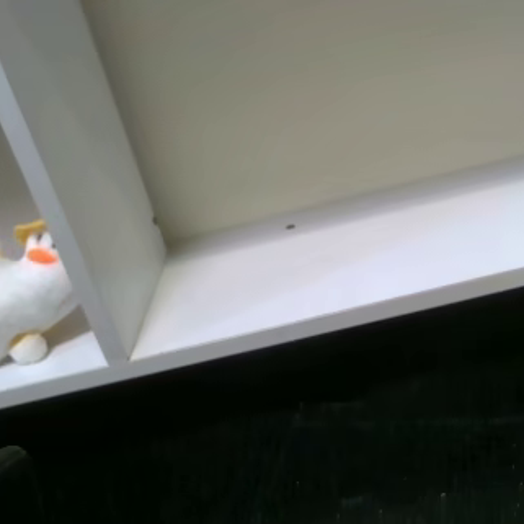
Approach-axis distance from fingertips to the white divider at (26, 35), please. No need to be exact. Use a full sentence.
Along where the gripper points, the separation between its tips and the white divider at (26, 35) is 23cm.
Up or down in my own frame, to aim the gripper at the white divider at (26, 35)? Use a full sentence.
In the gripper's frame, pointing straight at the white divider at (26, 35) requires the gripper to move up.
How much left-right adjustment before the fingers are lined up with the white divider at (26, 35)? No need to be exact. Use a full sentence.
Seen from the wrist camera, the white divider at (26, 35) is offset from the fingertips by 14cm left.
